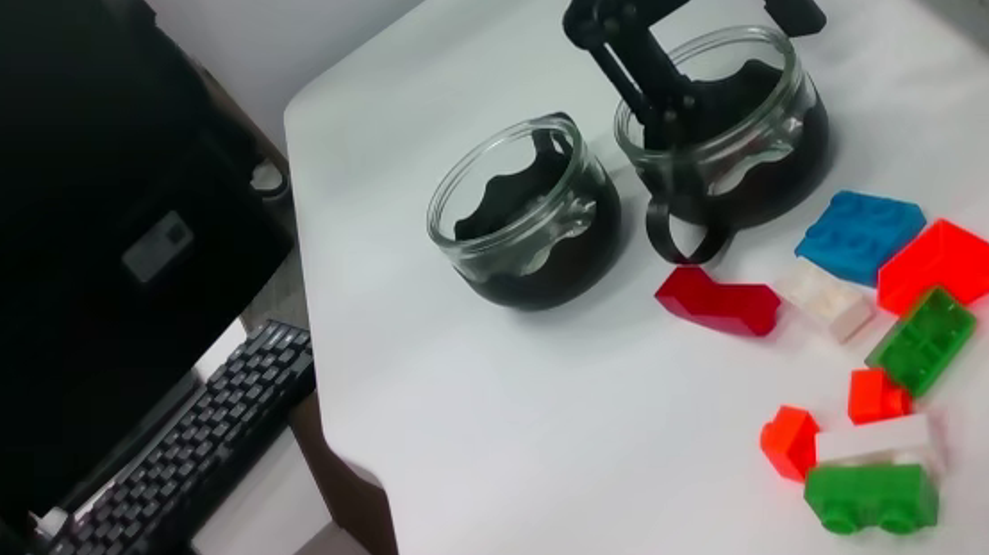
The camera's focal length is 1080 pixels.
**If the gripper is at the image centre, which way, right or left, must it move in the image to reach the keyboard located at (x=191, y=464)?**
left

**If the image were mistakenly rotated 180 degrees, which side of centre would the dark red block located at (x=739, y=309) land on, right or left?**
left

